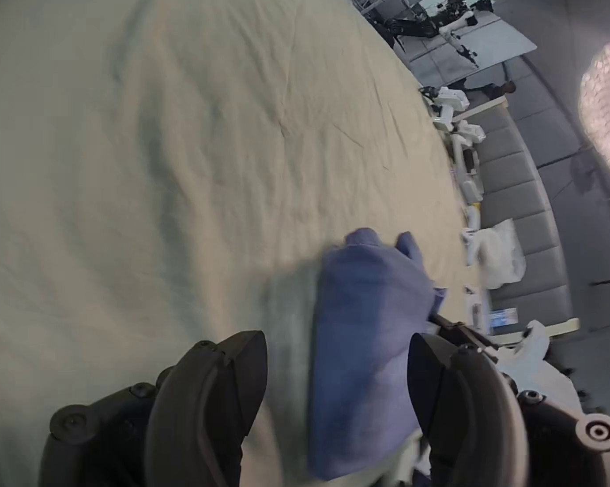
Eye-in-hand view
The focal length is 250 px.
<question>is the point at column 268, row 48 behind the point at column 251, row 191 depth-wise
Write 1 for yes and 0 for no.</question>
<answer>1</answer>
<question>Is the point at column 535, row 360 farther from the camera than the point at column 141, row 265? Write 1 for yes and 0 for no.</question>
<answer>1</answer>
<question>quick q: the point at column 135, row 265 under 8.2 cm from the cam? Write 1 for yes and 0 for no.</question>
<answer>0</answer>
